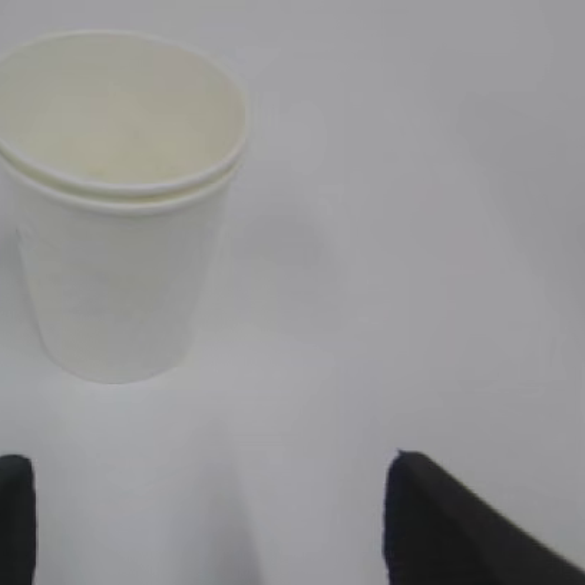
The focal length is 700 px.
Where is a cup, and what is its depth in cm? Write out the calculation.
Position in the image: (115, 132)
Opposite edges: (47, 351), (136, 34)
Size in the image = √((136 − 47)² + (351 − 34)²) = 329 px
Physical size ≈ 9.9 cm
Depth = focal length × physical size / size in the image = 700 × 9.9 / 329 = 21.1 cm
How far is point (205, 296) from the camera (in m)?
0.253
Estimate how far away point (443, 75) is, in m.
0.376
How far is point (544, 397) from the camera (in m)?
0.234
